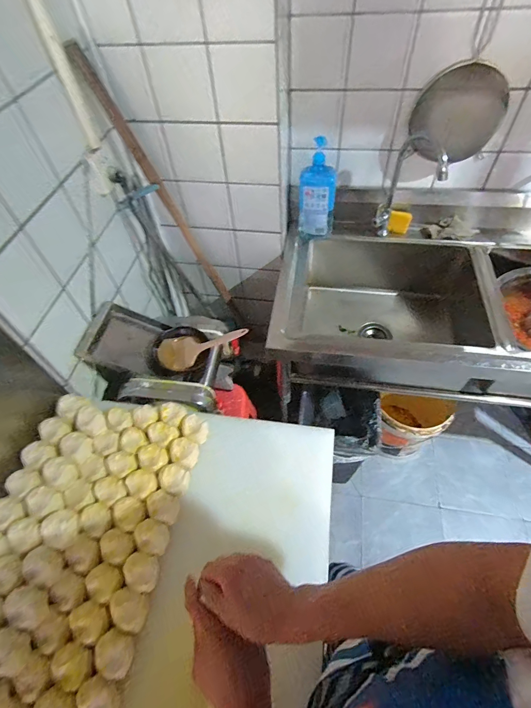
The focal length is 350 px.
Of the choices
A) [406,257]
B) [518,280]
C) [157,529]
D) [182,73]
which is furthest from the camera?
[406,257]

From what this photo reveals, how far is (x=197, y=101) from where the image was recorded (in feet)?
2.776

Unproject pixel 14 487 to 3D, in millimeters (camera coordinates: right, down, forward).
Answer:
(-449, 238, 633)

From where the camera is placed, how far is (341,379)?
1085 millimetres

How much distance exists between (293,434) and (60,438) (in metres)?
0.469

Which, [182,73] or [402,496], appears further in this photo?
[402,496]

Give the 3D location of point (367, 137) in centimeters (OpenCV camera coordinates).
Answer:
(30.1, -64.0, 104.5)

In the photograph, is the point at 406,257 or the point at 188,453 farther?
the point at 406,257

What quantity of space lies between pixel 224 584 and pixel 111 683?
0.267m

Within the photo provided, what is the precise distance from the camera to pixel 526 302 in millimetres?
1146

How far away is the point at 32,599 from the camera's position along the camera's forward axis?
54.0 cm

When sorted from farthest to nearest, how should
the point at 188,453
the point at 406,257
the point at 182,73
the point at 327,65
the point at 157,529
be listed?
the point at 406,257
the point at 327,65
the point at 182,73
the point at 188,453
the point at 157,529

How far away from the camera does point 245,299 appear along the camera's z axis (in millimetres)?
1402

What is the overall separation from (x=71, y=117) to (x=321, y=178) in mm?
644

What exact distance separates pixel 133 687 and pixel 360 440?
0.791 meters

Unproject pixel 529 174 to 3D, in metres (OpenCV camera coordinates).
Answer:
(0.787, -0.534, 1.053)

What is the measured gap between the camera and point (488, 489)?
1496 millimetres

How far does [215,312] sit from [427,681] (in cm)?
115.6

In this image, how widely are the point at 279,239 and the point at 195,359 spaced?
0.473m

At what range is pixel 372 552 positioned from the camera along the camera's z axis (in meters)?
1.333

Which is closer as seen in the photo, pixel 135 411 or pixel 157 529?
pixel 157 529

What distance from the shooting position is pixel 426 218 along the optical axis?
45.69 inches

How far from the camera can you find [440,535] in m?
1.320
